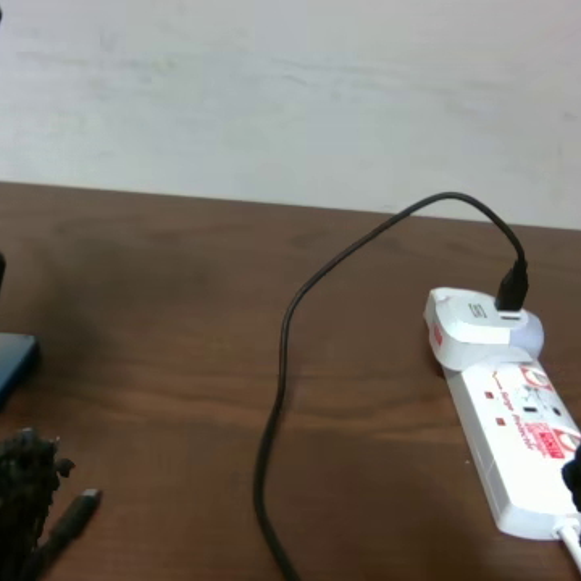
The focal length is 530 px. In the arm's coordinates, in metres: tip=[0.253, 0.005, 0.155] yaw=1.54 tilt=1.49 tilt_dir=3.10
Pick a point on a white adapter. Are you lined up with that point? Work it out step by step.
White adapter: pixel (481, 321)
Where the gripper would land, going straight down: below the picture
Error right in the picture ~ 0.127 m
Error up in the picture ~ 0.231 m
Picture right, in the arm's axes = (cos(yaw), sin(yaw)) = (cos(1.54), sin(1.54)) = (0.031, 1.000)
Picture up, in the arm's axes = (-sin(yaw), cos(yaw)) = (-1.000, 0.031)
Move = error right * picture right + error up * picture up = 0.127 * (0.031, 1.000) + 0.231 * (-1.000, 0.031) = (-0.227, 0.134) m
Goal = tip + move = (0.253, 0.005) + (-0.227, 0.134) = (0.026, 0.139) m
Length of the move = sqrt((-0.227)**2 + 0.134**2) = 0.264 m
Lined up (within 0.02 m)? 0.264 >= 0.02, so no
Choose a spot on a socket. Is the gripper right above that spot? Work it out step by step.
Socket: pixel (517, 423)
Where the gripper would land, going straight down: below the picture
Error right in the picture ~ 0.132 m
Error up in the picture ~ 0.160 m
Picture right, in the arm's axes = (cos(yaw), sin(yaw)) = (cos(1.54), sin(1.54)) = (0.031, 1.000)
Picture up, in the arm's axes = (-sin(yaw), cos(yaw)) = (-1.000, 0.031)
Move = error right * picture right + error up * picture up = 0.132 * (0.031, 1.000) + 0.160 * (-1.000, 0.031) = (-0.156, 0.137) m
Goal = tip + move = (0.253, 0.005) + (-0.156, 0.137) = (0.097, 0.142) m
Length of the move = sqrt((-0.156)**2 + 0.137**2) = 0.208 m
Lined up (within 0.02 m)? 0.208 >= 0.02, so no
